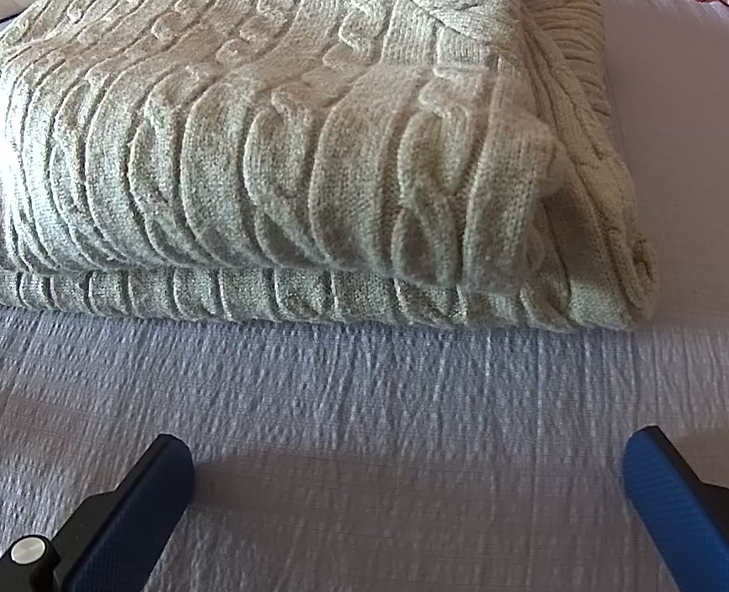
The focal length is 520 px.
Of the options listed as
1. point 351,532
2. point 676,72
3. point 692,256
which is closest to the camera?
point 351,532

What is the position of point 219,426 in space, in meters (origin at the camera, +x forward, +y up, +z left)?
(0.100, -0.026, 0.030)

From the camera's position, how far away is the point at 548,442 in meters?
0.096

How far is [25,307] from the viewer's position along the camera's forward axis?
12.2 cm

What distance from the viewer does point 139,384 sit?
10.8 cm

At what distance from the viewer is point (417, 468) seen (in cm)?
9.3

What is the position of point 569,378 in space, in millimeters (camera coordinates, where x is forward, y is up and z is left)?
(107, -18, -45)

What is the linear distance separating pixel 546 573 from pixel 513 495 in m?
0.017

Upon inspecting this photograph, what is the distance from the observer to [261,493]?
0.299ft

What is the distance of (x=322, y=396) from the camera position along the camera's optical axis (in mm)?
105

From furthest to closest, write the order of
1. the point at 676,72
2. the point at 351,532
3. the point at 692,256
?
the point at 676,72 > the point at 692,256 > the point at 351,532

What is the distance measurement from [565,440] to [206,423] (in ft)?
0.239

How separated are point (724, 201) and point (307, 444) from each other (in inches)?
6.12

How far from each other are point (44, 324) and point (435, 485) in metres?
0.106

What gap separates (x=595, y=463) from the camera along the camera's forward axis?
0.093 meters

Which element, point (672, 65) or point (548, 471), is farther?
point (672, 65)

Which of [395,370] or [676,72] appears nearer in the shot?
[395,370]

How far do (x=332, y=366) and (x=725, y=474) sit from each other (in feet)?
0.294

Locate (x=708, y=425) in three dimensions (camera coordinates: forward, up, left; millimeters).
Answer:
(96, -29, -77)

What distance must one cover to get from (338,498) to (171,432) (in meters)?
0.038

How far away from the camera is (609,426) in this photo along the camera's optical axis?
0.322 ft

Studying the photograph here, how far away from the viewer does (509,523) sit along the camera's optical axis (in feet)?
0.279
